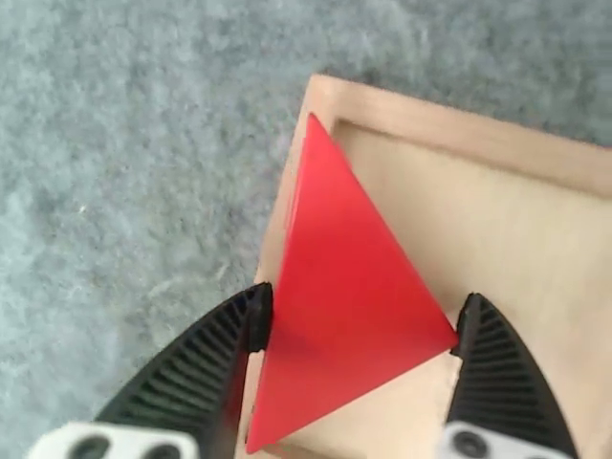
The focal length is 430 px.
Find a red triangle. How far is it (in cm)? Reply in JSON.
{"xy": [344, 277], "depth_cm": 11.1}
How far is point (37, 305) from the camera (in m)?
0.154
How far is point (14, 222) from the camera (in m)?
0.150
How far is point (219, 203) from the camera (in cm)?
13.4
